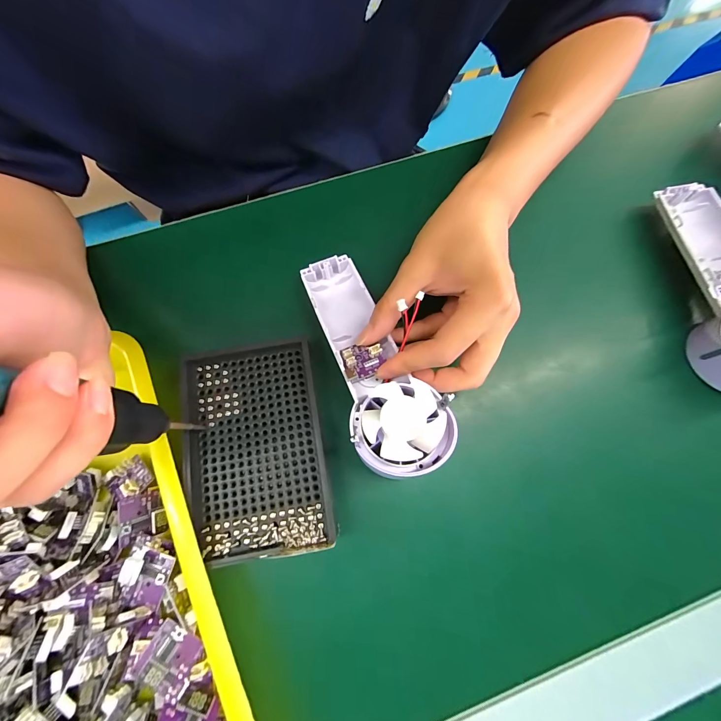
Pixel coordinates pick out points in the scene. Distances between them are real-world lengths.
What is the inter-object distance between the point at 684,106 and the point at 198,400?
1036mm

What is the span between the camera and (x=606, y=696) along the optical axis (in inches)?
12.38

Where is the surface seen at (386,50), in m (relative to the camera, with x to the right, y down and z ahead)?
(0.021, -0.248, 0.252)

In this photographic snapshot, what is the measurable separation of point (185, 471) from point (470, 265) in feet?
0.72

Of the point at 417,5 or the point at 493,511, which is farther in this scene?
the point at 493,511

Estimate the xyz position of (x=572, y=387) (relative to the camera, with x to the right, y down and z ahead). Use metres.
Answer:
(0.267, 0.034, 0.397)

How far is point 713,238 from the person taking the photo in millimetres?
257

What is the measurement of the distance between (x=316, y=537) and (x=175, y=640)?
0.09 m

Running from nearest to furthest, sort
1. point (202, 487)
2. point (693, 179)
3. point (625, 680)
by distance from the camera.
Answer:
point (202, 487), point (625, 680), point (693, 179)

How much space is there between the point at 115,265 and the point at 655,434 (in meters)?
0.47

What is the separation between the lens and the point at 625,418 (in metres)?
0.30

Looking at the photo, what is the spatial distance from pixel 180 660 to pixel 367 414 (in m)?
0.17

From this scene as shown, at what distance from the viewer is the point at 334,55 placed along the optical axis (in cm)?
23.7

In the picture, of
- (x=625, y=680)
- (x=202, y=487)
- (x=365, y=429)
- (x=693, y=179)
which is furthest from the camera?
(x=693, y=179)

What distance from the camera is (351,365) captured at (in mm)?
215

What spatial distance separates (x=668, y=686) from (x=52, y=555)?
0.49 m

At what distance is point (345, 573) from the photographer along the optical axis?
0.46 metres

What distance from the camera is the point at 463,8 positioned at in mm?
226

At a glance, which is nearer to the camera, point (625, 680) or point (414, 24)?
point (414, 24)

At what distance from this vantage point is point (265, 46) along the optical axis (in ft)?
0.68

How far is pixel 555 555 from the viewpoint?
12.14 inches

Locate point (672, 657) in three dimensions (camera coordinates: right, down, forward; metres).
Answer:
(0.268, 0.255, 0.270)
